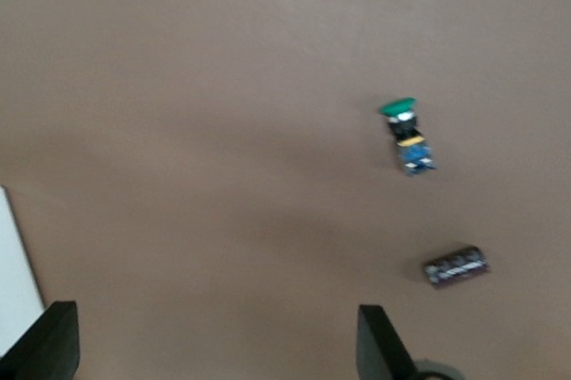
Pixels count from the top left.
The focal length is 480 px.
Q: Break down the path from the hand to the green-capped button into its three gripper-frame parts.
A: 17.3 cm to the right, 2.8 cm up, 34.3 cm forward
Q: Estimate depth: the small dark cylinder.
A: 51.6 cm
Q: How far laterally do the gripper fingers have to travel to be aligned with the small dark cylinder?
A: 23.5 cm to the right
